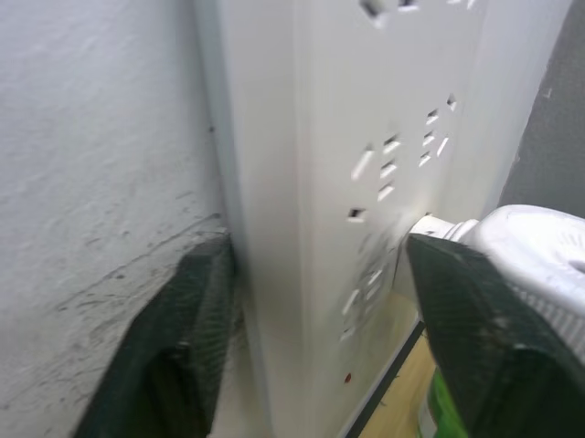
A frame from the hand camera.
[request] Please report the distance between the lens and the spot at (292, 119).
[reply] Close to 59 mm.
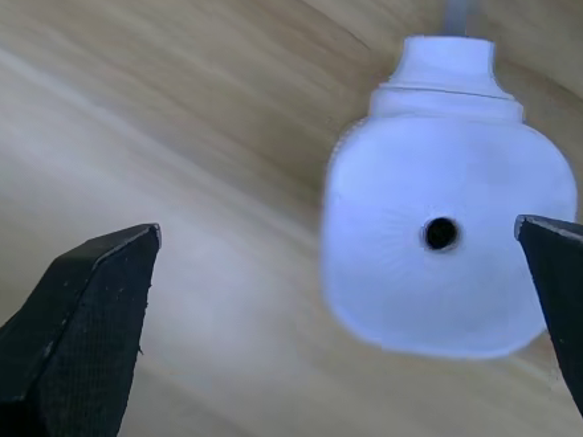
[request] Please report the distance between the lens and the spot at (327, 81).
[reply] Close to 160 mm.
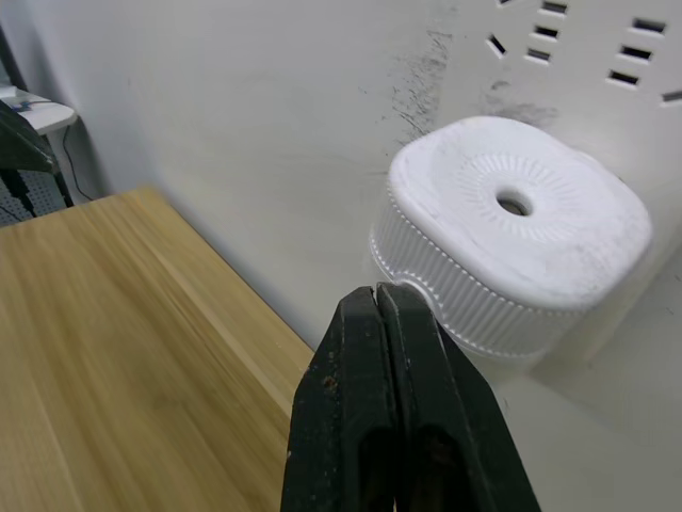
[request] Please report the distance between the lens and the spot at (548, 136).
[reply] Close to 111 mm.
